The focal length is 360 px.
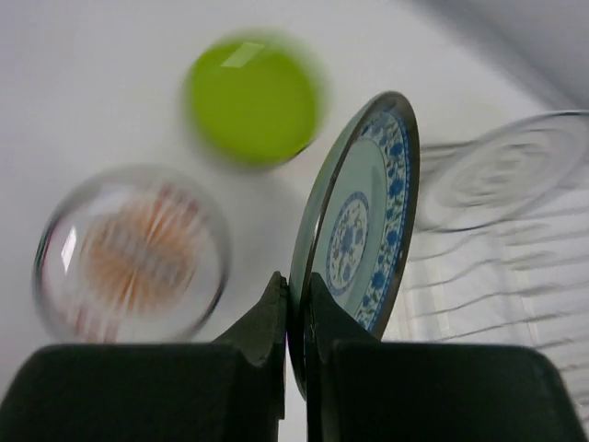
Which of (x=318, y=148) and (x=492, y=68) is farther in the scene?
(x=492, y=68)

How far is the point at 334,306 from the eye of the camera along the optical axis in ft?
0.343

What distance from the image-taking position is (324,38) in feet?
1.527

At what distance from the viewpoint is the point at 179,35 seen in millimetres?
435

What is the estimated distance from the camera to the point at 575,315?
44.5 centimetres

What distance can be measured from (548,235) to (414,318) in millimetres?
215

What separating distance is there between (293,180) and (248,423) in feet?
1.256

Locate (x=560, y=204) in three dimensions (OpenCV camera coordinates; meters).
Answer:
(0.346, -0.025, 0.472)

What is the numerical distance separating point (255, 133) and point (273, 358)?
14.30 inches

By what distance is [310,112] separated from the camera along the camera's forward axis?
0.419 meters

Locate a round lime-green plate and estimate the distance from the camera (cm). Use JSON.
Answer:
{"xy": [253, 100], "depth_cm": 41.2}

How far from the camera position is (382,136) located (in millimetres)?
173

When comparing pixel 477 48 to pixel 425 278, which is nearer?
pixel 425 278

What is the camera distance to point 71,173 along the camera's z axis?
386 millimetres

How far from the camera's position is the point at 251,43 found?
437 millimetres

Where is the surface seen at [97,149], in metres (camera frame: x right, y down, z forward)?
(-0.222, -0.081, 0.395)

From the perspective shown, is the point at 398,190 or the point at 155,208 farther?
the point at 155,208

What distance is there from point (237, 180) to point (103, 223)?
0.147m

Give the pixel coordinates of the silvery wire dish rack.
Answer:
(502, 277)
